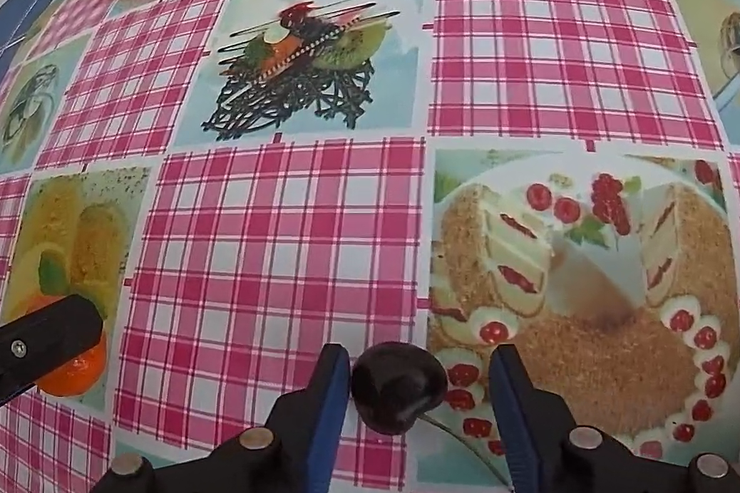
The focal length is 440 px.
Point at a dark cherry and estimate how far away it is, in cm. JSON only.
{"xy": [398, 387], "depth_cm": 11.3}
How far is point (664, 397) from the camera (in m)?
0.117
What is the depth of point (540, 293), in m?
0.135
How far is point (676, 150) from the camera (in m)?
0.143
